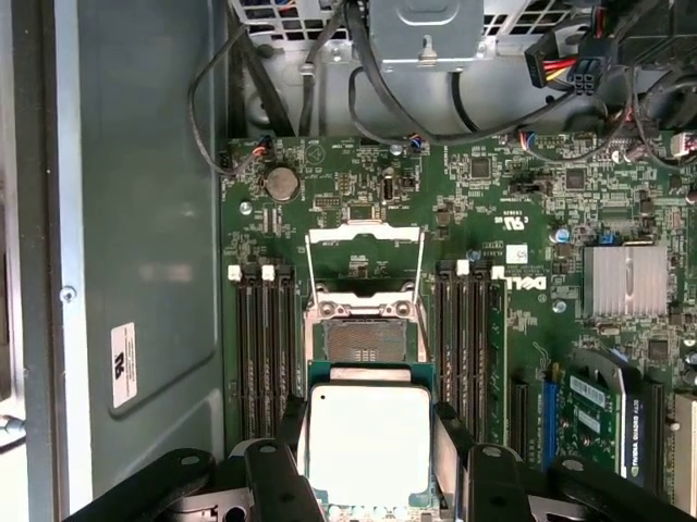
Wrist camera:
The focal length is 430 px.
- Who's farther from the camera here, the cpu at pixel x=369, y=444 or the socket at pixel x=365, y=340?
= socket
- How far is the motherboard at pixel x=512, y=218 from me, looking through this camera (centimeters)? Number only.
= 26.8
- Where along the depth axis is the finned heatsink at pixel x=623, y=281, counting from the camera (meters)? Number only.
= 0.256
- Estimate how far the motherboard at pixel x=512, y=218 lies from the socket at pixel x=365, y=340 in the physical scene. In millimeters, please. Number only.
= 119
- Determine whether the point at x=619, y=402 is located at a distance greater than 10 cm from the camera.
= yes
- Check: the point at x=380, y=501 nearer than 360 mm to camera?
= yes
